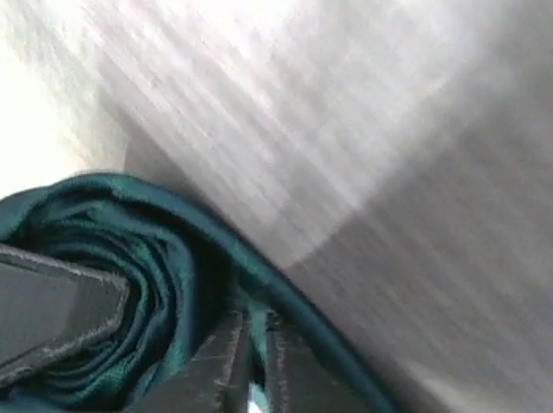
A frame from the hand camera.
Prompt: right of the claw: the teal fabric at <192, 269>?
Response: No

